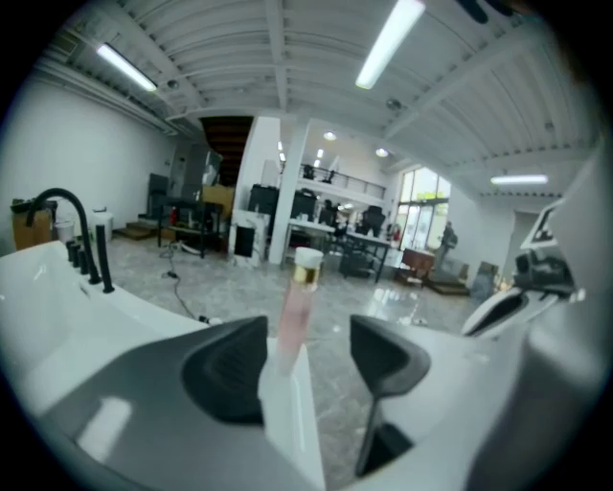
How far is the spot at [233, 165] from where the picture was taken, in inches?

135.1 in.

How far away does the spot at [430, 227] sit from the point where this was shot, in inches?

198.7 in.

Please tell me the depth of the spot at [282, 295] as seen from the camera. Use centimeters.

147.2 cm.

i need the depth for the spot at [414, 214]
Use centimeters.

602.8 cm.

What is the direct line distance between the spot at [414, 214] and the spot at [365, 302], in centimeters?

660.7 cm.

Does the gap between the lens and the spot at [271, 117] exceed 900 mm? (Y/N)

Y.

